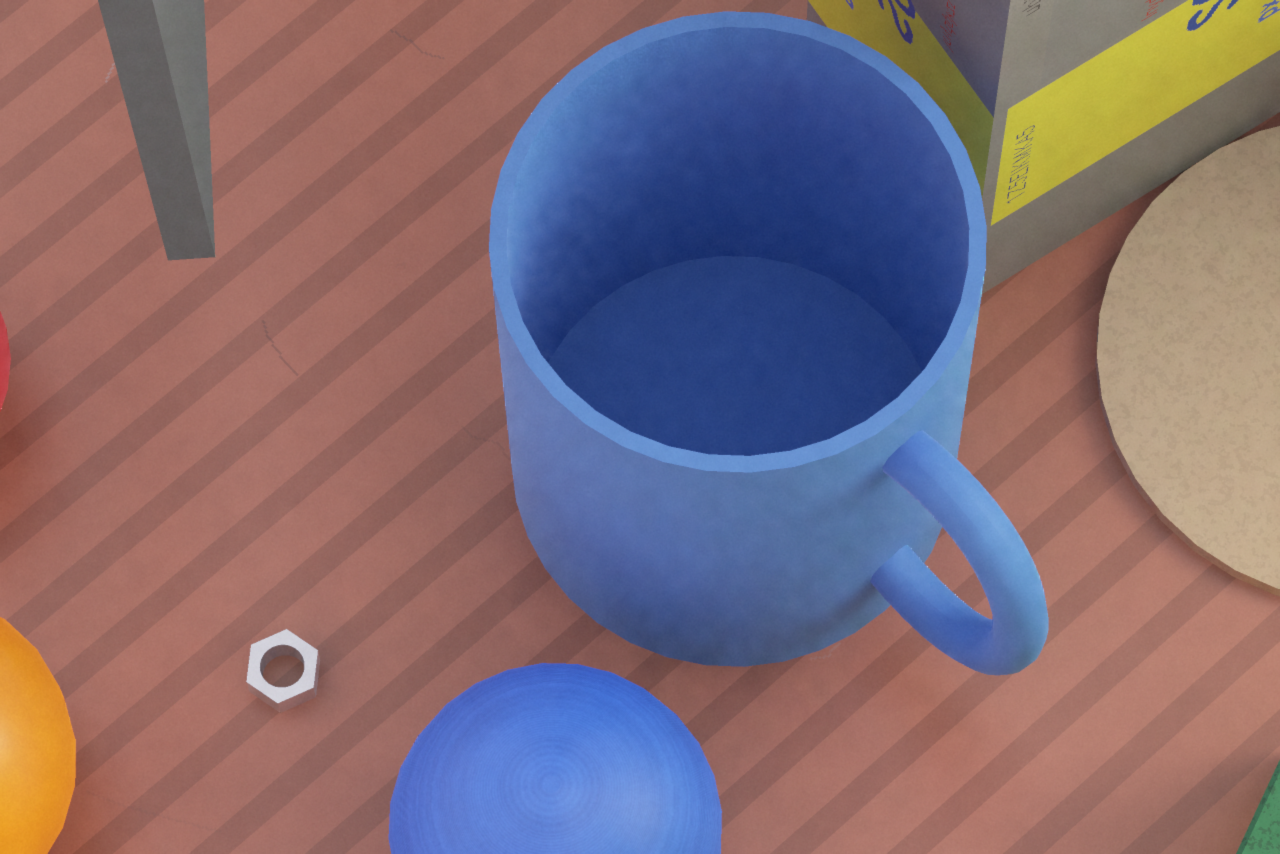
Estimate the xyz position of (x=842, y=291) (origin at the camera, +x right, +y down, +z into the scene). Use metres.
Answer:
(0.040, -0.027, 0.962)

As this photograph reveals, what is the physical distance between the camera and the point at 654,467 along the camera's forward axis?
84.1 centimetres

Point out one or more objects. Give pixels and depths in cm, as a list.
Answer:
- mug (750, 322): 96.0 cm

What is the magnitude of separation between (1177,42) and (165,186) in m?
0.209

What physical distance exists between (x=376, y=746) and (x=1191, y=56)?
7.95 inches

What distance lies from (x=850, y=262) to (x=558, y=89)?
108 millimetres

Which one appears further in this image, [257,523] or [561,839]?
[257,523]

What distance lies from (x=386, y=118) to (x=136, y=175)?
5.1cm

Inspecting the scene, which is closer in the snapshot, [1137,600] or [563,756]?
[563,756]

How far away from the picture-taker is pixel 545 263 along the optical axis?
0.913m

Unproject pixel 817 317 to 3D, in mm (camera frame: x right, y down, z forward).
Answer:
(35, -21, 960)

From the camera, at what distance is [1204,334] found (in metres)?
0.958

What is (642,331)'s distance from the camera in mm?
960

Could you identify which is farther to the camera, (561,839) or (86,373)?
(86,373)

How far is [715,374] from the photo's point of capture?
0.957 metres

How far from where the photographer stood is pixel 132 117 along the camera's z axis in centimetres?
77.0

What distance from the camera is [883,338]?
37.75 inches

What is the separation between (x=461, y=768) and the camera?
0.876m
